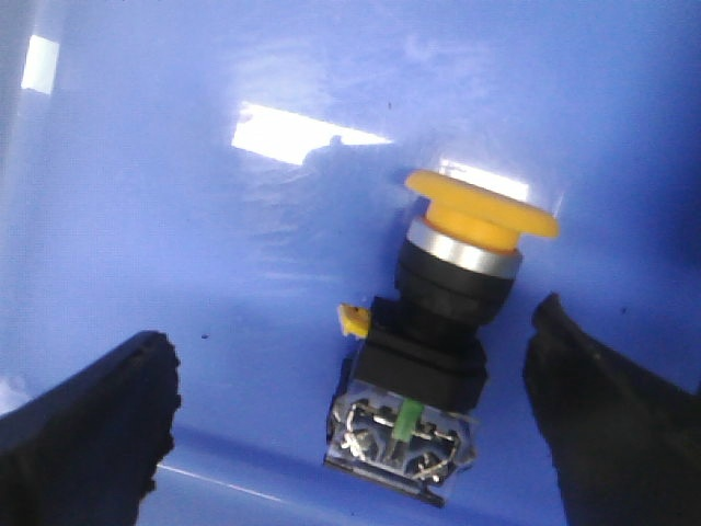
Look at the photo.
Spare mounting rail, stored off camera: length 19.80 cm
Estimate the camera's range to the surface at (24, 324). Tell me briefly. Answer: Roughly 16.6 centimeters from the viewpoint.
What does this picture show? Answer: A push-button switch with an orange mushroom-shaped head, a black body and a clear end lies on a shiny blue surface between two dark, blurry gripper fingers.
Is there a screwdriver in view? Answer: No, there's no screwdriver in view.
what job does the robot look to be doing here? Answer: It looks to be lining up to pick a part off the blue surface.
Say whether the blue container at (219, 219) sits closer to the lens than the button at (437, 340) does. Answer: nope
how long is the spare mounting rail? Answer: 19.80 cm
